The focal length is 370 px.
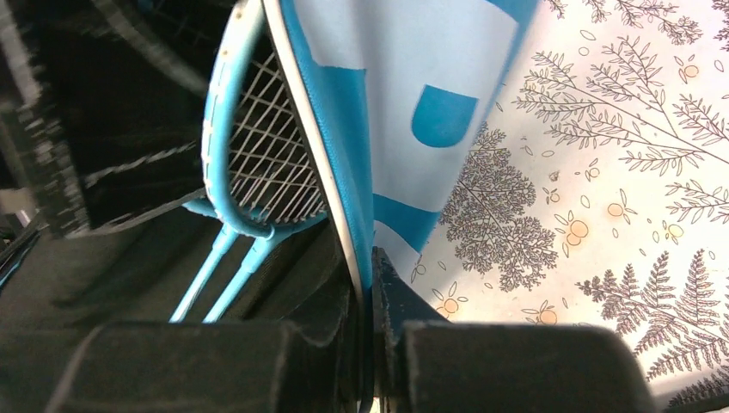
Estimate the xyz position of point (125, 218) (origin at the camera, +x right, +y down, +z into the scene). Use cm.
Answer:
(-7.7, 0.2, 11.7)

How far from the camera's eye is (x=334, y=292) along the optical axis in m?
0.096

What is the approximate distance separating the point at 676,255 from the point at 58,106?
0.966 ft

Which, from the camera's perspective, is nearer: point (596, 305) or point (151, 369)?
point (151, 369)

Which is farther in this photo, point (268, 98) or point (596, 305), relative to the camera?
point (596, 305)

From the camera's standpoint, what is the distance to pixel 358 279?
0.339 ft

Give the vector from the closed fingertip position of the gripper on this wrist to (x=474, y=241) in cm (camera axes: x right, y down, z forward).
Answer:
(7.3, 0.2, 10.3)

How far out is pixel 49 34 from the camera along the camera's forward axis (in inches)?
3.04

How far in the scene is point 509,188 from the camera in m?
0.250

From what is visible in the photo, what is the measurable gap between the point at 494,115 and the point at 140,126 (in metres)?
0.219

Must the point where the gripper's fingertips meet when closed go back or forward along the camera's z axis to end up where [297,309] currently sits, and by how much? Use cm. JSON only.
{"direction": "back", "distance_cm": 6.3}

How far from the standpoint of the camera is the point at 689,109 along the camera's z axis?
22.6cm

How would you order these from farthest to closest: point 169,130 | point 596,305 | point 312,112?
point 596,305, point 169,130, point 312,112

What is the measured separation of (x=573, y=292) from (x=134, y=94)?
0.249 meters

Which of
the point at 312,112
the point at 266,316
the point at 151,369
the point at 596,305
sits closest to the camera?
the point at 151,369

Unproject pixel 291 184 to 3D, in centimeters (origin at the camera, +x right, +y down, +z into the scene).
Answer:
(-3.3, -1.2, 16.4)

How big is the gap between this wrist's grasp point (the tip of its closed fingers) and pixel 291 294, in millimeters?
140

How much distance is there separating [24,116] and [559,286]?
260 millimetres

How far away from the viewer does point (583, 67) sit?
0.803 feet

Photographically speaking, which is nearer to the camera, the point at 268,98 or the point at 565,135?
the point at 268,98

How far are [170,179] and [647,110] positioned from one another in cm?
27.1

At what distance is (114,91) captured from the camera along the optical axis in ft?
0.313

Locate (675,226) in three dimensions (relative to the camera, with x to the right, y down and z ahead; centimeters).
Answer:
(18.5, 1.0, 22.1)

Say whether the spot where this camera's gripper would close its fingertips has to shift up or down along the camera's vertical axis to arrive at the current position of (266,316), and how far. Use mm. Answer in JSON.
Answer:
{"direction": "down", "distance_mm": 59}

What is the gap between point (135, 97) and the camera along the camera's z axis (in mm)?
101

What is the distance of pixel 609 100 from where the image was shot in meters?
0.238

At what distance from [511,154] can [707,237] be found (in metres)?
0.121
